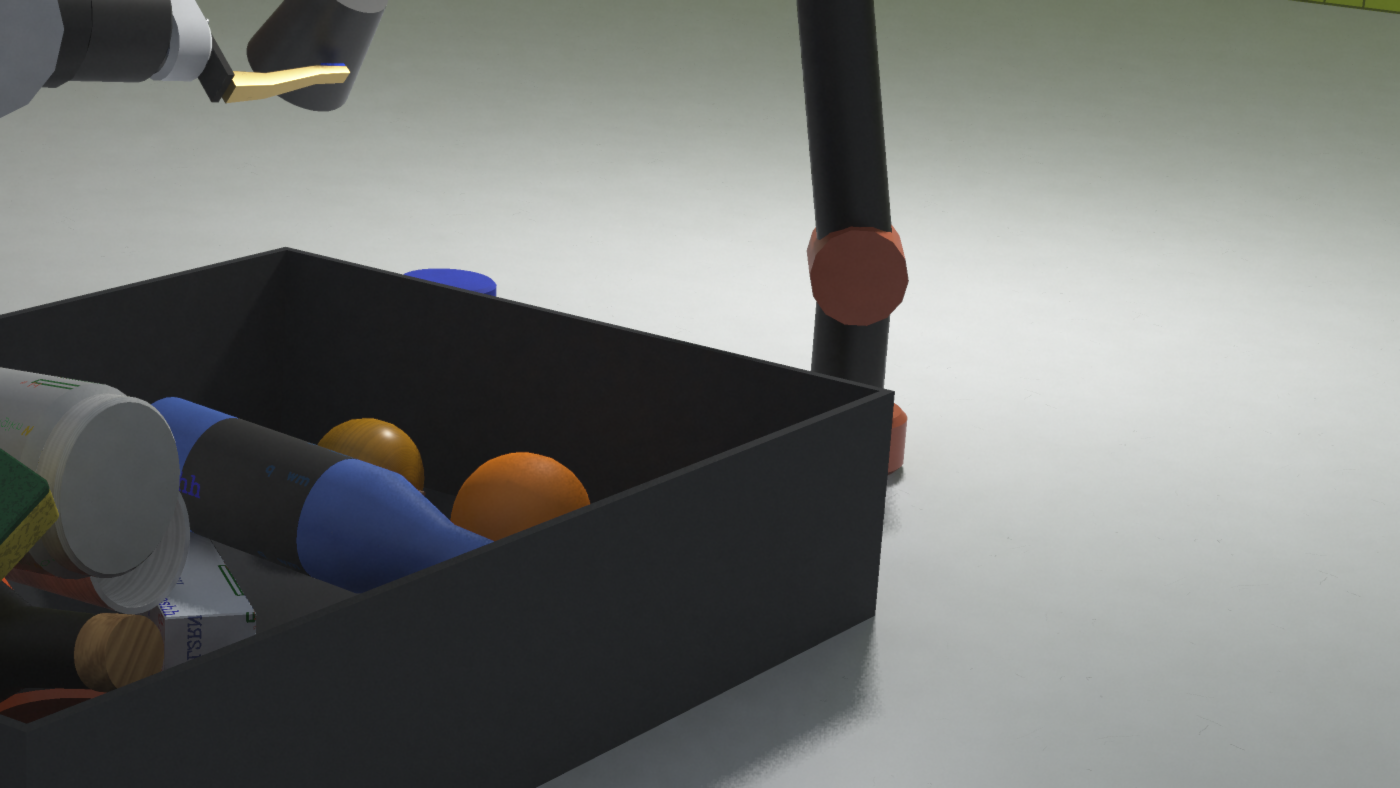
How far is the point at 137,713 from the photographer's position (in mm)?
1098

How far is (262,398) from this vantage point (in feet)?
5.729

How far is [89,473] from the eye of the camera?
1.268m

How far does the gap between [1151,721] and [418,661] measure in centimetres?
39.7

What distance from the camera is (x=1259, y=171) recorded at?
2.764 meters

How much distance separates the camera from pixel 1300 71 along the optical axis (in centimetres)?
331.2

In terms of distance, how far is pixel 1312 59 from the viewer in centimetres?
339.6

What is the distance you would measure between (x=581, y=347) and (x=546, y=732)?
35.0 centimetres

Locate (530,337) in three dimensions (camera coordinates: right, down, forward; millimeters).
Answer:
(-91, -30, 1653)

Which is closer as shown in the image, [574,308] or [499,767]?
[499,767]

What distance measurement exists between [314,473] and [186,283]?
268 mm

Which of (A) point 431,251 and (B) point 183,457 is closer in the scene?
(B) point 183,457

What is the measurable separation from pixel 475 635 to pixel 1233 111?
75.75 inches

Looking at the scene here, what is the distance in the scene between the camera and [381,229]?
2.318 metres

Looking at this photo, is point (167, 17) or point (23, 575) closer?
point (23, 575)

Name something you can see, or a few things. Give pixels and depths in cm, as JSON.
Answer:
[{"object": "bottle", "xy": [305, 503], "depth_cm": 143.4}]

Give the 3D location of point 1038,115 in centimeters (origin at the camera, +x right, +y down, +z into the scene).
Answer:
(32.6, -26.9, 295.7)

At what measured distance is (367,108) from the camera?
9.075 ft
